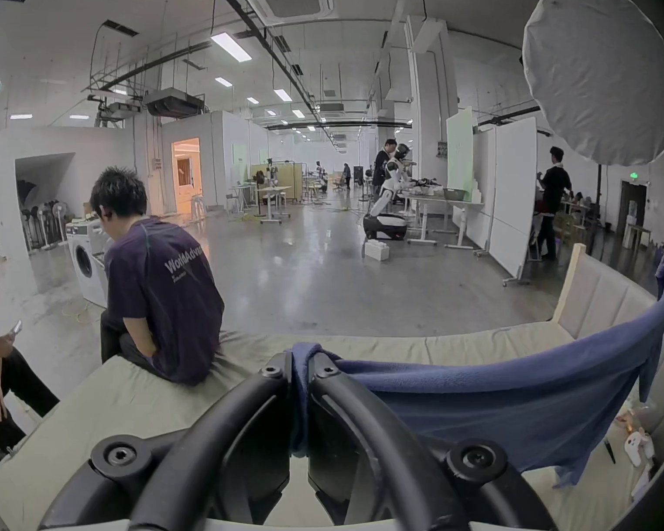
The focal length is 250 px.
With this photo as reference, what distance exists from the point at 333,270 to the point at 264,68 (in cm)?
604.0

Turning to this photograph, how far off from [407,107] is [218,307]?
7.150 m

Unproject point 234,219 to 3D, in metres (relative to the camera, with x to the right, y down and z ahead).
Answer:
(-2.287, -1.061, 5.445)

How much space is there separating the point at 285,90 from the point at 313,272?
5.903 meters

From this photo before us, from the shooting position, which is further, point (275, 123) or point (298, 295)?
point (275, 123)

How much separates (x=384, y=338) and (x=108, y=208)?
3.543 ft

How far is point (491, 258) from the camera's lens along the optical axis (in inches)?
123.64

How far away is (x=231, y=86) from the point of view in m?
5.545

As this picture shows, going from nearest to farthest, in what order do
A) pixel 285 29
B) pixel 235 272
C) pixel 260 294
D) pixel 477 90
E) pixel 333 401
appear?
pixel 333 401 → pixel 260 294 → pixel 235 272 → pixel 285 29 → pixel 477 90

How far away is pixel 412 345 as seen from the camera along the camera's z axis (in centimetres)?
90.4

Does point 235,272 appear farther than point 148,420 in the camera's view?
Yes

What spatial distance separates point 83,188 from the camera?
3782 millimetres

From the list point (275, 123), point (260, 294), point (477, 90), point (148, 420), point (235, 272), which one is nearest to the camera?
point (148, 420)

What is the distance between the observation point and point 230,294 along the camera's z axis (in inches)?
91.28

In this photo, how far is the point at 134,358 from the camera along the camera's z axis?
68.7 centimetres

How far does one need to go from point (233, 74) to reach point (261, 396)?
7.833 meters

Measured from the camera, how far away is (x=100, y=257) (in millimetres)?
1516

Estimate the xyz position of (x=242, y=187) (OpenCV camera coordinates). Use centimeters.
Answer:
(-235.2, -206.1, 605.8)

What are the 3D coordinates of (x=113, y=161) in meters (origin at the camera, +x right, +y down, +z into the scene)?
(-5.858, -2.761, 4.510)

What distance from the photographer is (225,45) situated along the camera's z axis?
2673 millimetres

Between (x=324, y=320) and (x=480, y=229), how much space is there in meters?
2.877

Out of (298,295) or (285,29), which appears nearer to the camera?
(298,295)

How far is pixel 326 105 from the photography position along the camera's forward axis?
6.324m
